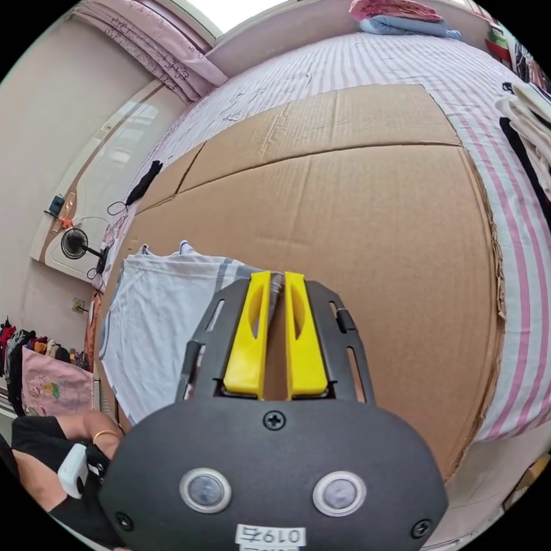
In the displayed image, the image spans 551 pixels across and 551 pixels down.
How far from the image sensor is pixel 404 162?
0.715 feet

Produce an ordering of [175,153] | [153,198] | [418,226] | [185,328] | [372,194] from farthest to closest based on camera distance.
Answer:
[175,153] → [153,198] → [185,328] → [372,194] → [418,226]

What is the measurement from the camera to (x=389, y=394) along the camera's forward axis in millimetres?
147

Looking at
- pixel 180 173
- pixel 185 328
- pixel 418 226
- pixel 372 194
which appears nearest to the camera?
pixel 418 226

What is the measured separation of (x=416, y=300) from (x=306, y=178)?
260 mm

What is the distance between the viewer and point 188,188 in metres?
0.57

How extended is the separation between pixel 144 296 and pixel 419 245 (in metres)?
0.61

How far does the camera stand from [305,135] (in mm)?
351

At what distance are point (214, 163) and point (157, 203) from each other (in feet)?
1.27

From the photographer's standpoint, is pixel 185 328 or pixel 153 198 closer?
pixel 185 328

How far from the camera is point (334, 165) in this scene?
0.28 meters

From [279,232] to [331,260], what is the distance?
102 mm

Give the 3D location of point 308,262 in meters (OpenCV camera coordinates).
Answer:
(0.045, -0.017, 0.248)

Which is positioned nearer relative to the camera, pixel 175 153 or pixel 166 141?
pixel 175 153

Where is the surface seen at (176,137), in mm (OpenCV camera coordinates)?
(-896, -1253, 1283)

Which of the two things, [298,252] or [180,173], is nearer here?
[298,252]

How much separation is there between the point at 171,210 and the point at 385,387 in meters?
0.73

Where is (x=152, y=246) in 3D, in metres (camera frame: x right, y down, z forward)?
(-0.430, -0.101, 0.568)

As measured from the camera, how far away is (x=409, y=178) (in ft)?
0.68

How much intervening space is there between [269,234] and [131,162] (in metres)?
2.17

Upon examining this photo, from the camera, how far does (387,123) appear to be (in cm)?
25.5

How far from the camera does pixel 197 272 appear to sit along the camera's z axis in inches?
13.45

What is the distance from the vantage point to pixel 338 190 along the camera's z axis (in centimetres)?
26.4
